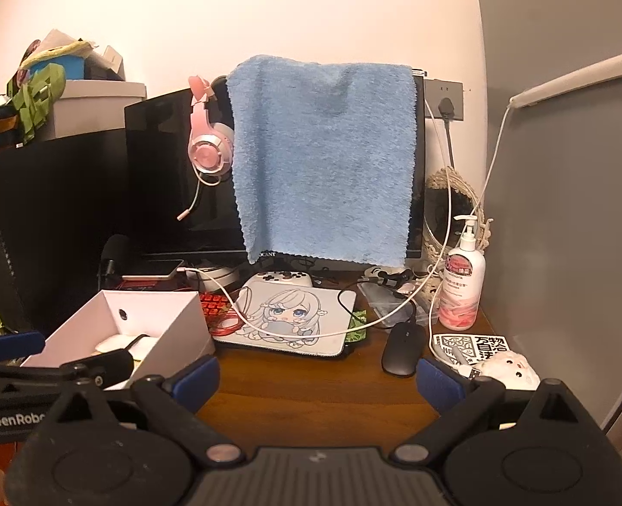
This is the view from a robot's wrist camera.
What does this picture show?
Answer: A cluttered wooden desk with a blue cloth draped over a monitor, a pink headset, an open white box, a black mouse and a pump bottle, seen from behind a black gripper.
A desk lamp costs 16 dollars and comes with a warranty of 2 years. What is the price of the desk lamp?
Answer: 16 dollars
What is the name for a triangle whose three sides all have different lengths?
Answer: It is called a scalene triangle.
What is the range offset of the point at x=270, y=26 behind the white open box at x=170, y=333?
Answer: 21.5 cm.
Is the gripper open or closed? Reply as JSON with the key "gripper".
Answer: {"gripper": "open"}
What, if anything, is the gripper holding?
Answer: Nothing
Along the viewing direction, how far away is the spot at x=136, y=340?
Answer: It's about 47.7 cm away.
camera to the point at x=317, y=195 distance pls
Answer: 57.2 cm or so.
